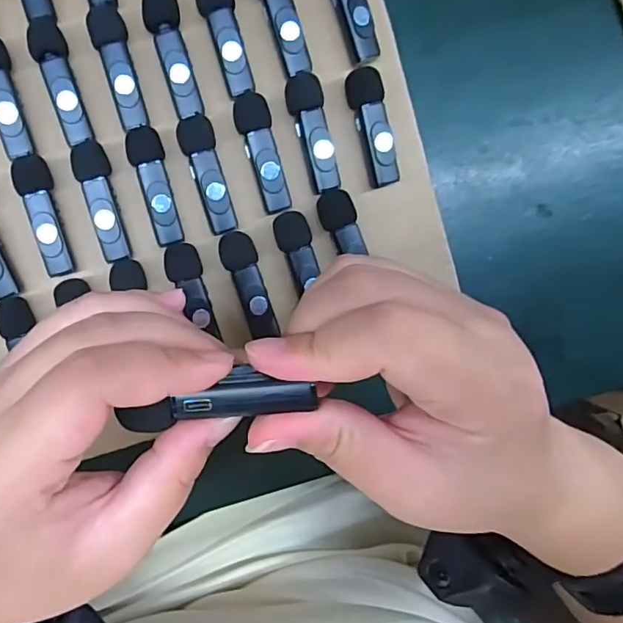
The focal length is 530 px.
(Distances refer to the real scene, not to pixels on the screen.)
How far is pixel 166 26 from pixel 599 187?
0.887 feet

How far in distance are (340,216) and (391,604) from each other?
0.687 ft

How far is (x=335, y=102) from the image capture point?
0.991 ft

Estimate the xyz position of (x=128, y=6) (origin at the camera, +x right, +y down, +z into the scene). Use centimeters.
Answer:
(-9.8, -16.4, 26.4)

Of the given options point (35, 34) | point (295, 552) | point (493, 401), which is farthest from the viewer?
point (295, 552)

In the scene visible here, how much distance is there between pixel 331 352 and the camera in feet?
0.51

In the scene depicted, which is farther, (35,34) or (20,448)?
(35,34)

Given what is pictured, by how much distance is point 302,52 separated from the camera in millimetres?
284

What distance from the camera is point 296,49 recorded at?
28.3cm

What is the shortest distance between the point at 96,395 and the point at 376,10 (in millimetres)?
269

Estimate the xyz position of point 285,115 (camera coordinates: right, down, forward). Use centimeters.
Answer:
(-1.6, -10.8, 29.0)

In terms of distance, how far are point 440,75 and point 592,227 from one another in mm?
130

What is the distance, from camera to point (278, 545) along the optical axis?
31.7 centimetres

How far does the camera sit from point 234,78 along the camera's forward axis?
0.28 m

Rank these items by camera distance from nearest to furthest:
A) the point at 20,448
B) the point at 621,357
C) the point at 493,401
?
the point at 20,448 → the point at 493,401 → the point at 621,357

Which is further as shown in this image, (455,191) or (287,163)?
(455,191)

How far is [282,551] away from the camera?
1.041 feet

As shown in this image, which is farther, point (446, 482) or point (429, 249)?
point (429, 249)

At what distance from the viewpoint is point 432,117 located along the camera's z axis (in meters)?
0.32

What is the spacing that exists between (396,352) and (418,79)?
0.22 metres

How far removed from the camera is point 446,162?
328 mm

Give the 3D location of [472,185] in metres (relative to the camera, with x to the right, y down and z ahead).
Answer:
(0.091, -0.075, 0.331)

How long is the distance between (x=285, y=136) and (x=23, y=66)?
0.15m
